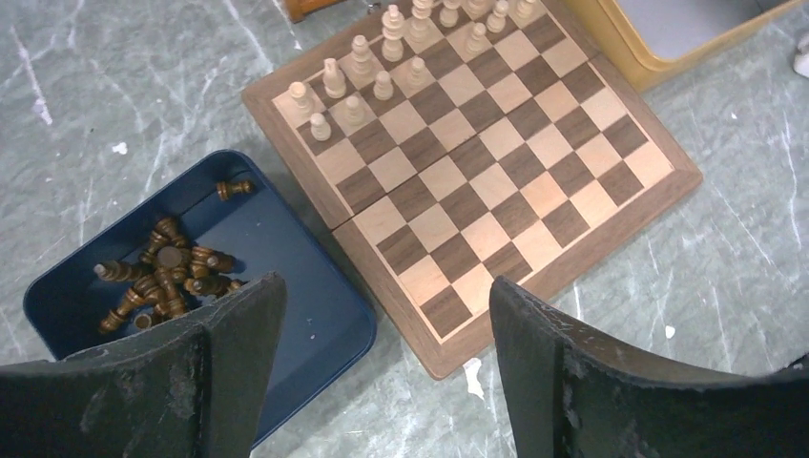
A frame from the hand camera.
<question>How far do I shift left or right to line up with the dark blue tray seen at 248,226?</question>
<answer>12.7 cm left or so.</answer>
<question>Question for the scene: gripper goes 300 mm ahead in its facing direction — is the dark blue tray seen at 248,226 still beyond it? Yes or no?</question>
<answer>no</answer>
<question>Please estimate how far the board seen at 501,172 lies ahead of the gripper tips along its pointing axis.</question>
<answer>17.6 cm or so.</answer>
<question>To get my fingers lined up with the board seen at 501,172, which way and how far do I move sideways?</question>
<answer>That's 8.6 cm right.</answer>
